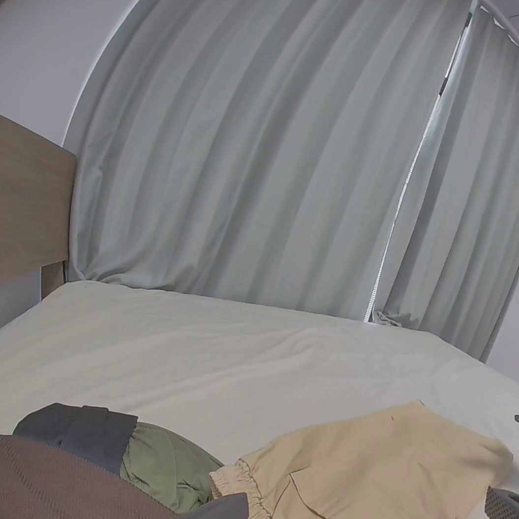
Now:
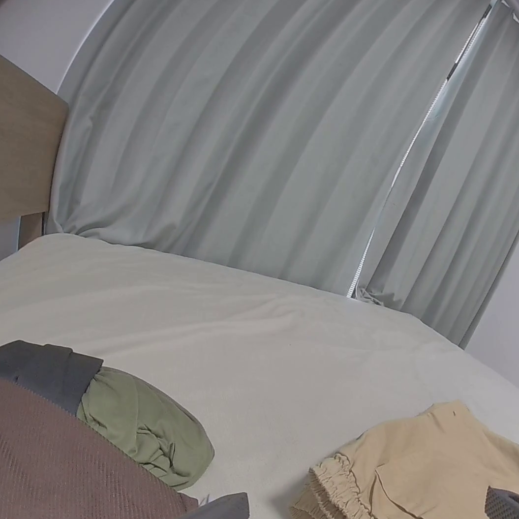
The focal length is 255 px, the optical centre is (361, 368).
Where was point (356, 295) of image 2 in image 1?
[374, 319]
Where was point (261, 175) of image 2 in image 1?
[270, 212]
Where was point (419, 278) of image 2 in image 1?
[435, 294]
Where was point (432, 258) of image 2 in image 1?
[445, 274]
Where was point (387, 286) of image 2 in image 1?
[403, 307]
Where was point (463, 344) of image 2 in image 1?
[484, 357]
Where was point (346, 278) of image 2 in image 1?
[362, 303]
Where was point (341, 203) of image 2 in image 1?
[350, 231]
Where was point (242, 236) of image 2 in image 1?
[258, 272]
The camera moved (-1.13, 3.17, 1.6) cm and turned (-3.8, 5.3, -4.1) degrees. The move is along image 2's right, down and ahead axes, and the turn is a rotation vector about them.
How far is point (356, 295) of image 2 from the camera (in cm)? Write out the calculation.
In image 1: (374, 319)
Lens distortion: small
Corrected for the turn = (374, 319) rotated by (3.8, -5.3, 4.1) degrees = (355, 302)
Parallax in y = 302 − 295 = 7 px, too small to triangulate
Estimated depth ≈ 143.9 cm
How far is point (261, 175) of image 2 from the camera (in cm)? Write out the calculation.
In image 1: (270, 212)
Lens distortion: too large to triangulate
Estimated depth ≈ 83.5 cm
